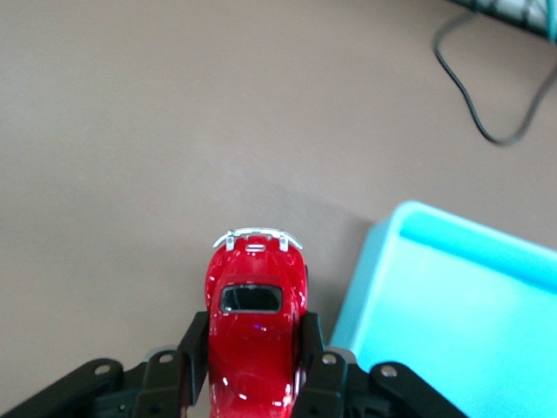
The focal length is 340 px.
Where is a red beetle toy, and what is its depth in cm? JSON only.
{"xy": [256, 280], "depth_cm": 13.1}
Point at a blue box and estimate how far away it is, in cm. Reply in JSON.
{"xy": [451, 296], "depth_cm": 31.7}
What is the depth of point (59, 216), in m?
0.328
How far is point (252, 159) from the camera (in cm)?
33.2
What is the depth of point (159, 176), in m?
0.331
